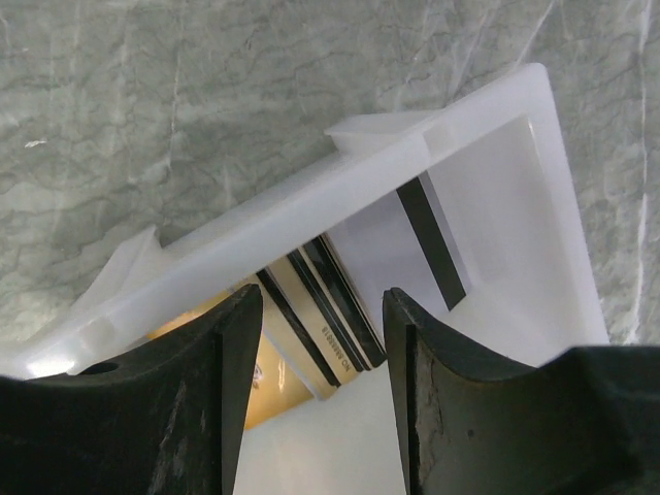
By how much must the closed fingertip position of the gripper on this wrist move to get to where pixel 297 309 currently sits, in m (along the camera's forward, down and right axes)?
(0.027, 0.011, -0.014)

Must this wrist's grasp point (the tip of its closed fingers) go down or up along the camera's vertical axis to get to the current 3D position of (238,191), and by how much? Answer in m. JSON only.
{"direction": "up", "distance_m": 0.038}

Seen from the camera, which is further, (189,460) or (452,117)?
(452,117)

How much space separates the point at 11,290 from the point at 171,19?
4.53 inches

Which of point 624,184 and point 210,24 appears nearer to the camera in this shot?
point 210,24

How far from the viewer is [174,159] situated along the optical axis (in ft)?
0.50

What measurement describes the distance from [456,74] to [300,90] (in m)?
0.07

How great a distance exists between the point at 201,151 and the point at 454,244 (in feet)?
0.41

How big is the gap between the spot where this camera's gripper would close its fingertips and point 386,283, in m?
0.05

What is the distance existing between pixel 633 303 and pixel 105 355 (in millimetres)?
295

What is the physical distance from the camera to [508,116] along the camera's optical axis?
4.09 inches

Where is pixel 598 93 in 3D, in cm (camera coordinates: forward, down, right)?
(20.5, -7.8, 13.4)

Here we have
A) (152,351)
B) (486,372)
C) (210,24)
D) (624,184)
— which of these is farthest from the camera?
(624,184)

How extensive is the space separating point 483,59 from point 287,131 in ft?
0.31

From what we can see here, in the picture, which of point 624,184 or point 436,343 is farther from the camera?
point 624,184

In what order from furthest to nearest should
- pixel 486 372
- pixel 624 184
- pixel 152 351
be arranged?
pixel 624 184 > pixel 152 351 > pixel 486 372

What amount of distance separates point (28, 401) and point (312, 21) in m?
0.15

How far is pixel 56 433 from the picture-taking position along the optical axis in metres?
0.05

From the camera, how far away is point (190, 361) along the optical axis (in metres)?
0.08

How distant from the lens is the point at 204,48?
147mm

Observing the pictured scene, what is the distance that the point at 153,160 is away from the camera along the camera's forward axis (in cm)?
15.2

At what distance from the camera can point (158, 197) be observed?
156 mm

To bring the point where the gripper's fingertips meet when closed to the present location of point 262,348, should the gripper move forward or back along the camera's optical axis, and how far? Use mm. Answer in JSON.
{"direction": "forward", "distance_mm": 26}

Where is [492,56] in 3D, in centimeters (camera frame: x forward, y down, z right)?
(18.2, -8.5, 7.0)

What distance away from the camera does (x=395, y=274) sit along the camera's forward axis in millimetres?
197

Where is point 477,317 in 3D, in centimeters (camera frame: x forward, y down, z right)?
(20.0, 3.6, 6.9)

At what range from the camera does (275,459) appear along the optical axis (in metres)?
0.19
